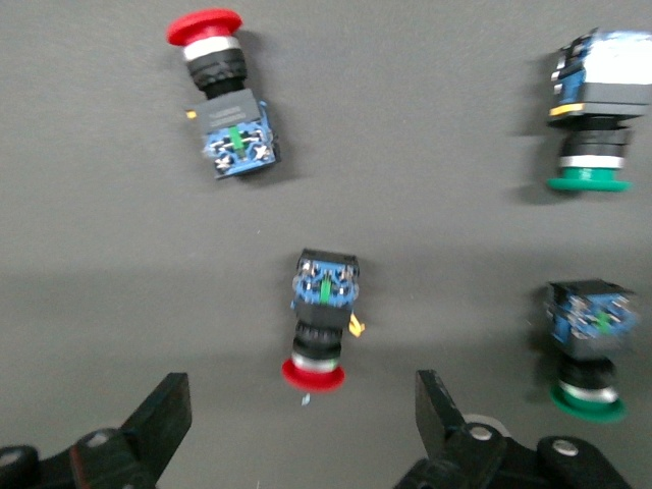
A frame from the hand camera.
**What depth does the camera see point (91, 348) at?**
25.9 cm

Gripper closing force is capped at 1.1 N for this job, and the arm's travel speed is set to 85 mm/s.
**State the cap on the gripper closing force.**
The gripper closing force is capped at 1.1 N.

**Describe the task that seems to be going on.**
Picking or sorting push-button switches.

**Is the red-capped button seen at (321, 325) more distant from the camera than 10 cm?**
Yes

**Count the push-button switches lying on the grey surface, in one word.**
Four

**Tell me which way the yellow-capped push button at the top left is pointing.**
Its cap is red, not yellow; it points up.

